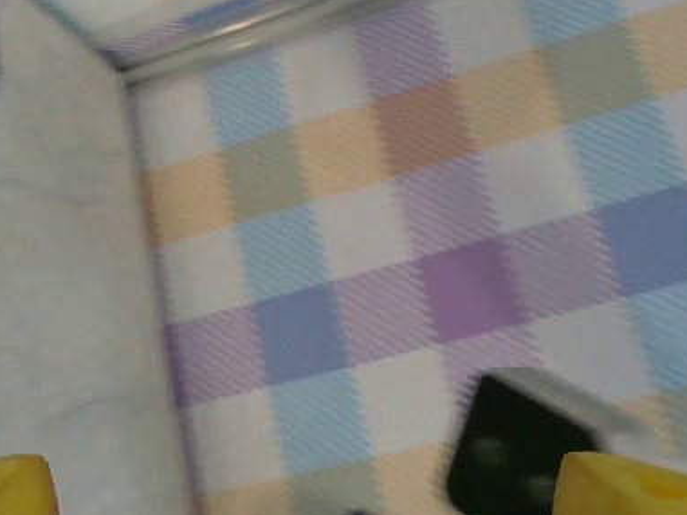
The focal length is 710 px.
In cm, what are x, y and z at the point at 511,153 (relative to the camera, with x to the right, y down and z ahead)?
(16.5, -10.3, 70.9)

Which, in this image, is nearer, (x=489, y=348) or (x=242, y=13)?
(x=489, y=348)

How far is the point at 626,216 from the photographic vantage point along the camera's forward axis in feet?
2.224

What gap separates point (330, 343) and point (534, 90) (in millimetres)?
325

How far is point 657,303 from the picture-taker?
0.660 meters

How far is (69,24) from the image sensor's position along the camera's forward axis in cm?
68.9

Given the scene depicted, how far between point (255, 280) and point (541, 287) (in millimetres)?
285

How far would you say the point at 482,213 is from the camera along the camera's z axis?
70.5 centimetres

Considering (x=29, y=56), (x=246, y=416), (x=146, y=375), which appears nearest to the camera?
(x=29, y=56)

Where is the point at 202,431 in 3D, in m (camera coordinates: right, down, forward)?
(-0.143, 0.176, 0.720)

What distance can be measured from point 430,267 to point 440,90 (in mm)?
185

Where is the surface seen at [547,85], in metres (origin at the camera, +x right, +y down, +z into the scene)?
(0.203, -0.172, 0.712)

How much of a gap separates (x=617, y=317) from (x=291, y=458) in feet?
1.099

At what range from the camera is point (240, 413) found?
0.717m

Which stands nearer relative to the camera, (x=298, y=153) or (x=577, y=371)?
(x=577, y=371)

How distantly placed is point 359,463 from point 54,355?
318 mm

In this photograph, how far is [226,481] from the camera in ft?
2.318

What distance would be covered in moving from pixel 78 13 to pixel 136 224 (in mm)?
220

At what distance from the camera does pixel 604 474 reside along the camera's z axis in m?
0.085

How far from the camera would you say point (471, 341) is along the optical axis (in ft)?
2.256

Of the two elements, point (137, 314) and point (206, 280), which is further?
point (206, 280)

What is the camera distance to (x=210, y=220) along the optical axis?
0.761 m

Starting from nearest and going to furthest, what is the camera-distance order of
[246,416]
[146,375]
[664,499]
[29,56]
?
[664,499]
[29,56]
[146,375]
[246,416]
